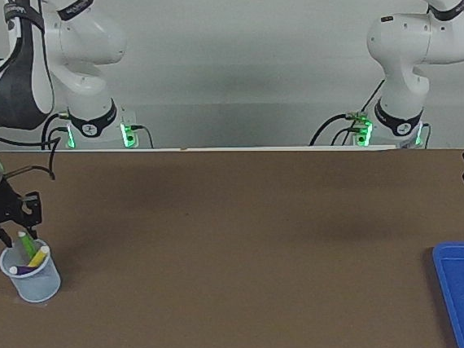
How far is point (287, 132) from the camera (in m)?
2.027
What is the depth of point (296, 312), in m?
0.990
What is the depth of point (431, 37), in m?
1.113
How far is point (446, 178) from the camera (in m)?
1.193
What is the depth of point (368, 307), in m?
0.997
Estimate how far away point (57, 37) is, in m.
1.085
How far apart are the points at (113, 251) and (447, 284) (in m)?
0.694
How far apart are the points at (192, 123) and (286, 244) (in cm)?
104.7
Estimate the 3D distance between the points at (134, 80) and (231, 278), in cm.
107.2
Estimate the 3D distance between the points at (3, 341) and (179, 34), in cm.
116.1
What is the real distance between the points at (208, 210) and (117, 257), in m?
0.228
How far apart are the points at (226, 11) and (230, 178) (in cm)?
71.8
